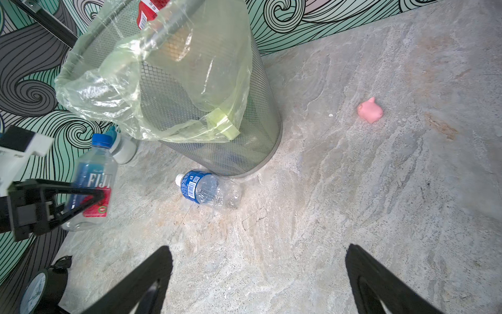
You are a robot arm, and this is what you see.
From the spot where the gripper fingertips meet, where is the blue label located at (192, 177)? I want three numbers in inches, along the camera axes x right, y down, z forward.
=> (-5.3, -0.2, 10.6)
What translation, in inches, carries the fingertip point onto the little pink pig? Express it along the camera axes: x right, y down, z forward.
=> (7.9, -4.8, 8.8)
